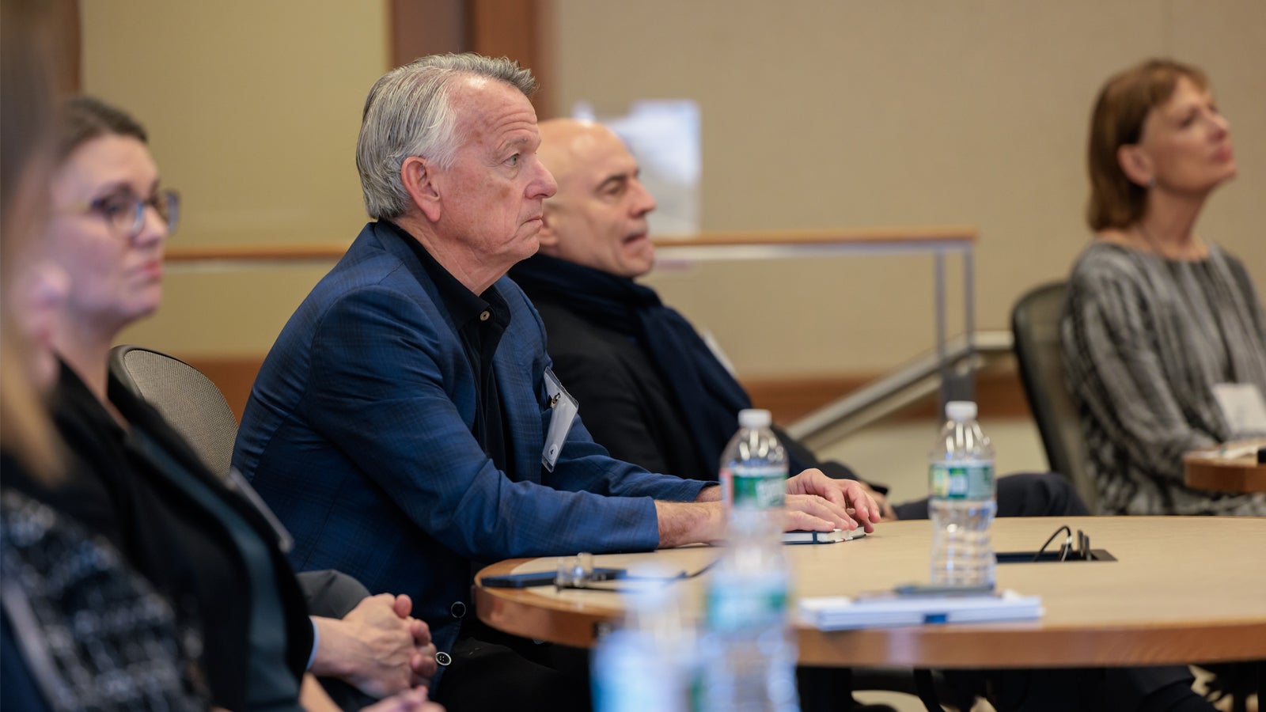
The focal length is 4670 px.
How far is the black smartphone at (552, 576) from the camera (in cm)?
376.1
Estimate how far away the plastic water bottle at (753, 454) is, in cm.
376.5
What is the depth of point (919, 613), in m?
3.572
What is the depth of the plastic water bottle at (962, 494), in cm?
376.4
